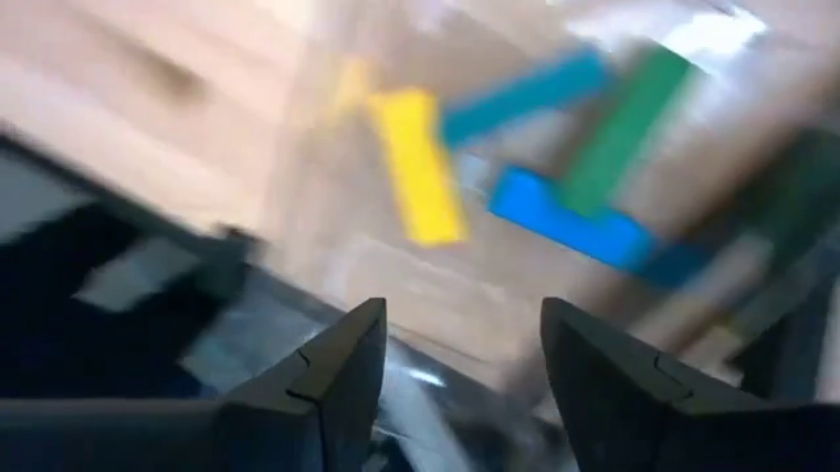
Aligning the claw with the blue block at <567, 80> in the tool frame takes 5.0 cm right and 5.5 cm up.
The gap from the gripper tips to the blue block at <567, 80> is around 11.7 cm.
